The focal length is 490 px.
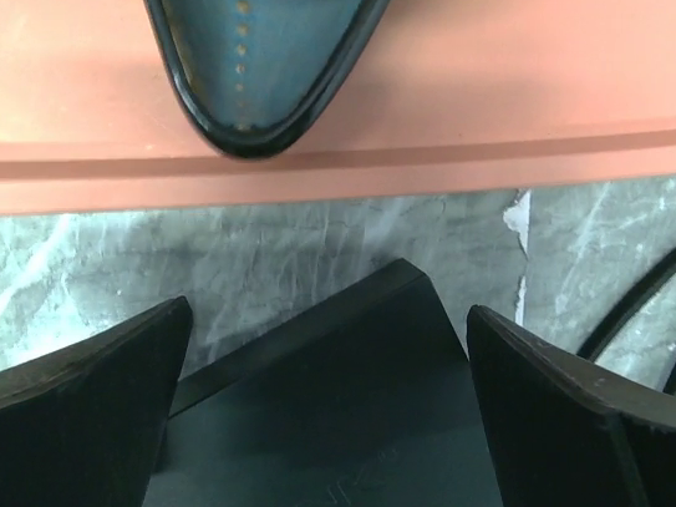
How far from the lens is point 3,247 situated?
5.58 inches

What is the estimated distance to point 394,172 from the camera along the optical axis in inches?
4.72

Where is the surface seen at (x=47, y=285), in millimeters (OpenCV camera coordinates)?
(-87, 10, 146)

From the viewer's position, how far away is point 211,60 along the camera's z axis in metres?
0.09

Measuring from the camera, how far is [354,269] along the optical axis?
16.1 cm

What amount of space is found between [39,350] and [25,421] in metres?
0.09

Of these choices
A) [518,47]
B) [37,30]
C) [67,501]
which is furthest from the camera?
[518,47]

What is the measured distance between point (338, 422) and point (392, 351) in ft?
0.09

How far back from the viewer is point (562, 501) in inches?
3.25

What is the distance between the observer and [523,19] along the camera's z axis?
0.14 metres

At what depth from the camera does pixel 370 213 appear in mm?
159

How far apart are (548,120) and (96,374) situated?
5.50 inches

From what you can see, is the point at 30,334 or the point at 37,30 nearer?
the point at 37,30

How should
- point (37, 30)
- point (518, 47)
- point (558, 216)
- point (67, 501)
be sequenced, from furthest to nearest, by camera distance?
1. point (558, 216)
2. point (518, 47)
3. point (37, 30)
4. point (67, 501)

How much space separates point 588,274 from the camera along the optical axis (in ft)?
0.58

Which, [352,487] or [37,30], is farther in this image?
[352,487]

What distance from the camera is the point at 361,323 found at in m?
0.14

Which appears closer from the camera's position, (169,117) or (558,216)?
(169,117)

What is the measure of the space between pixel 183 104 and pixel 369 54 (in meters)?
0.06

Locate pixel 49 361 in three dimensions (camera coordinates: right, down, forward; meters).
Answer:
(-0.057, 0.021, 0.096)

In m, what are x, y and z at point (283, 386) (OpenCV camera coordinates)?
(-0.015, 0.037, 0.136)

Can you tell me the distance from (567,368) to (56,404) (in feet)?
0.30

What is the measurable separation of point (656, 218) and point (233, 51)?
0.16 metres
